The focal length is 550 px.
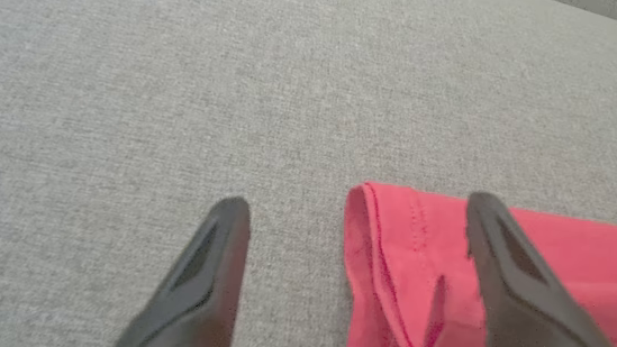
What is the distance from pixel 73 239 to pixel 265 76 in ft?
0.346

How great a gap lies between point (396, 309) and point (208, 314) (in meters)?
0.085

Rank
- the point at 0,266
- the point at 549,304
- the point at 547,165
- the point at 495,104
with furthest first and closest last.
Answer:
1. the point at 495,104
2. the point at 547,165
3. the point at 0,266
4. the point at 549,304

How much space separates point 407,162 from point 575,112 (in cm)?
11.7

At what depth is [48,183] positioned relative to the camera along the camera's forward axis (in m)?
0.182

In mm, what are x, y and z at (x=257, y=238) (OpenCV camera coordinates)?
(-16, 22, 185)

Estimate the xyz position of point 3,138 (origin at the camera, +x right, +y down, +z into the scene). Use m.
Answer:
(-0.101, -0.012, 0.190)

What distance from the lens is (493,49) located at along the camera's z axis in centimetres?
30.6

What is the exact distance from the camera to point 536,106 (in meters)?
0.274

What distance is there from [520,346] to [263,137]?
0.490ft

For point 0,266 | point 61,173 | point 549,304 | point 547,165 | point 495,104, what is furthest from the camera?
point 495,104

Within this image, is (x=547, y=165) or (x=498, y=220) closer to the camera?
(x=498, y=220)

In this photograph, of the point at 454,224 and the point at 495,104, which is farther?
the point at 495,104

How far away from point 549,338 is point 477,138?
18.1cm

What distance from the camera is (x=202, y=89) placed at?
8.87 inches

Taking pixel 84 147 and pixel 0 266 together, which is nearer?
pixel 0 266

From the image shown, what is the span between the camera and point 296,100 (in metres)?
0.233

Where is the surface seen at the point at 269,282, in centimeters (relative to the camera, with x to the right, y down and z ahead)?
(-1.2, 3.5, 17.6)

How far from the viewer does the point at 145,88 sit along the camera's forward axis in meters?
0.220

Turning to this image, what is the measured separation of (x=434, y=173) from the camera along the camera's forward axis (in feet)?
0.731

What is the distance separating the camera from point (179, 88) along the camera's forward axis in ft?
0.733

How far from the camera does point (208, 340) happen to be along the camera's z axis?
81 mm
